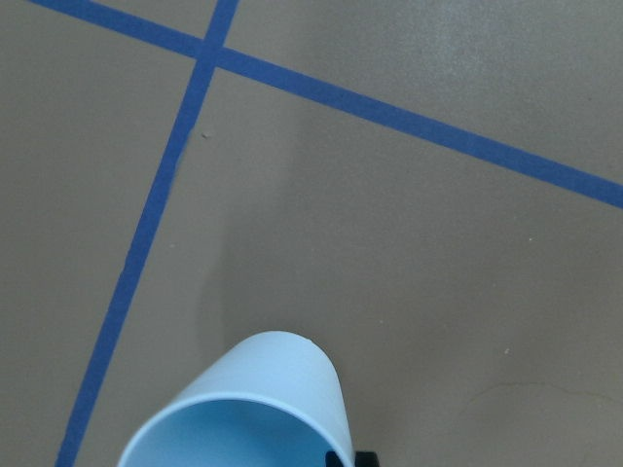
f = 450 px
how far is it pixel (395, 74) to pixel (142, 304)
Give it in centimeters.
~16.5cm
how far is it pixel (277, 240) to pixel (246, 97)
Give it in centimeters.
~7.0cm
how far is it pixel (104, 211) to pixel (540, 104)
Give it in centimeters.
~21.3cm
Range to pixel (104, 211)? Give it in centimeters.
~22.2cm
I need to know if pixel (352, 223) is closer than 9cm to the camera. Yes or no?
No
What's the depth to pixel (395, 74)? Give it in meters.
~0.209m
